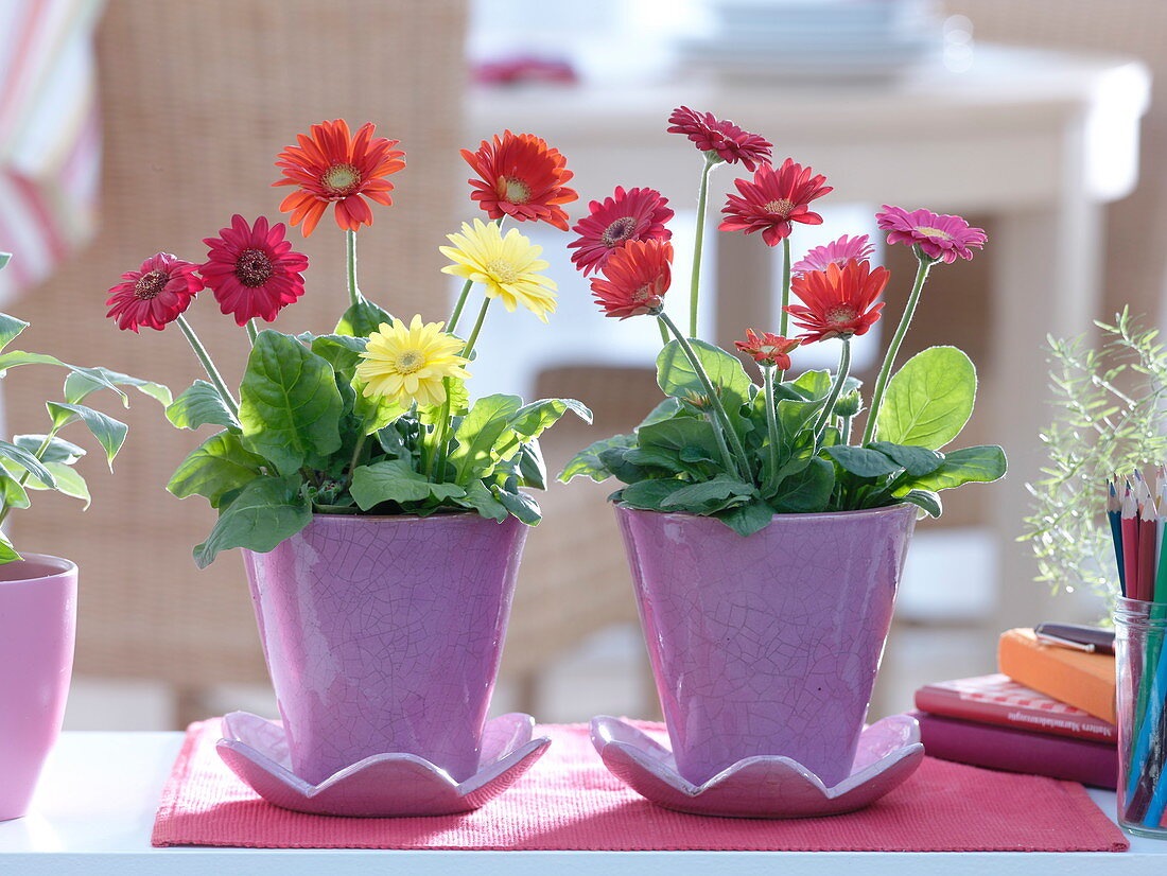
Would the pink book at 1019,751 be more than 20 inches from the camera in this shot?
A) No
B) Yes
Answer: B
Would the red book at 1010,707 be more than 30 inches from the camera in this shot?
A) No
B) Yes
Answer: B
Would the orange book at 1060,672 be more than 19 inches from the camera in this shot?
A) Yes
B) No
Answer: A
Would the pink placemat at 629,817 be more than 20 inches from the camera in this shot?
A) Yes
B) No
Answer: A
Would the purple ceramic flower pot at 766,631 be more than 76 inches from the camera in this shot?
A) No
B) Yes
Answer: A
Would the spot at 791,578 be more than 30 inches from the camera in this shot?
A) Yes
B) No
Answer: A
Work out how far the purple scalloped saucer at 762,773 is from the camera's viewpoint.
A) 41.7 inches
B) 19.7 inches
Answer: A
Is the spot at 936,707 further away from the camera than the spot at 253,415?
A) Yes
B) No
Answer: A
